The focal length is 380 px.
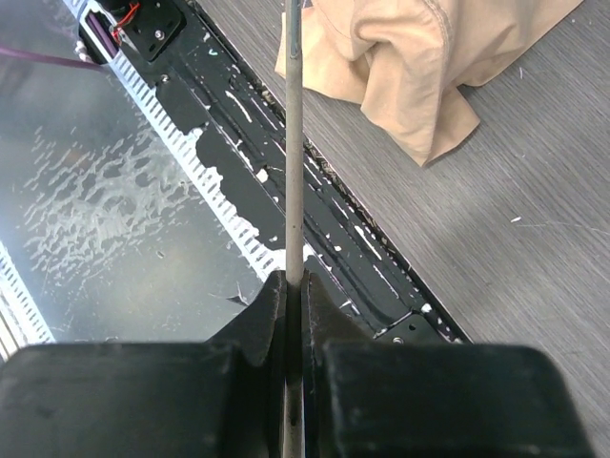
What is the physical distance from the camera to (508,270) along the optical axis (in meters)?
0.326

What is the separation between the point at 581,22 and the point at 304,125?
24.6cm

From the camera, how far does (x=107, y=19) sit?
48.4cm

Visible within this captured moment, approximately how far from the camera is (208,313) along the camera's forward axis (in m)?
0.442

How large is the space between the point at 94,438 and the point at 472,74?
14.31 inches

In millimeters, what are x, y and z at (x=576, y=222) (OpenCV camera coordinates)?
(228, -9, 305)

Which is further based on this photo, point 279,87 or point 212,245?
point 212,245

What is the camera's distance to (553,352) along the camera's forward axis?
316mm

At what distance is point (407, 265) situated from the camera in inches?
14.17

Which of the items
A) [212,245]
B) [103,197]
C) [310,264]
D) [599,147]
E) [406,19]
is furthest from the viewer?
[103,197]

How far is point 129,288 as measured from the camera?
0.487 metres

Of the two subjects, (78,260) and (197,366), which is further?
(78,260)

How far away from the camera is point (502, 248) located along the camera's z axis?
32.7cm

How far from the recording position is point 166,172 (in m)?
0.455

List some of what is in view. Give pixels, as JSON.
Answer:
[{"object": "hanger", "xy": [294, 142]}]

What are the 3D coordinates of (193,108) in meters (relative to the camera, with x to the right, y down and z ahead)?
(-0.125, -0.146, 0.437)

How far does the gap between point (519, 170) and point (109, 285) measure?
0.496m

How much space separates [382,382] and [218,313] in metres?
0.425
